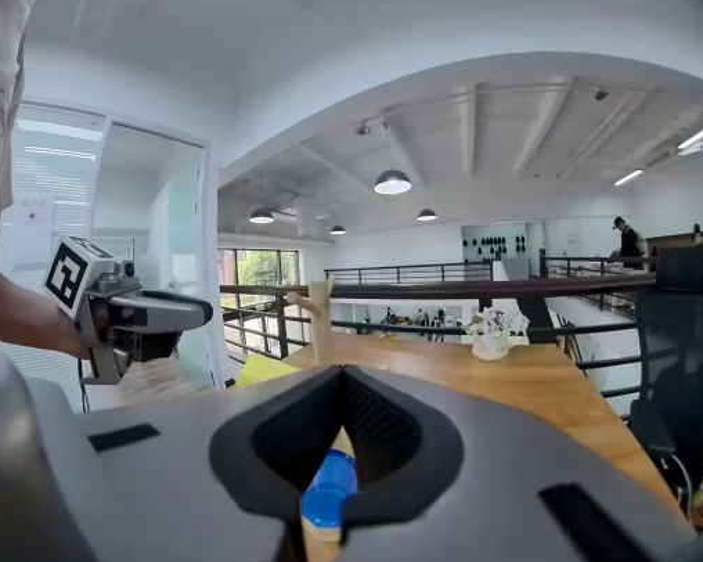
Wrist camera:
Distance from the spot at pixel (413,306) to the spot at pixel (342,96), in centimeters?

Roughly 630.3 centimeters

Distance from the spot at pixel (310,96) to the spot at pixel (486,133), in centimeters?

Roughly 431.3 centimeters

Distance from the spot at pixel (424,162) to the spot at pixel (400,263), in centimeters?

Roughly 318.7 centimeters

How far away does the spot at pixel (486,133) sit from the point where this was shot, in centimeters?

Roughly 339.6 centimeters

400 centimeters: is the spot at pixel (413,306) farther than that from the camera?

Yes

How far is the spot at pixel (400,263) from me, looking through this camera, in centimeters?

Roughly 672.9 centimeters

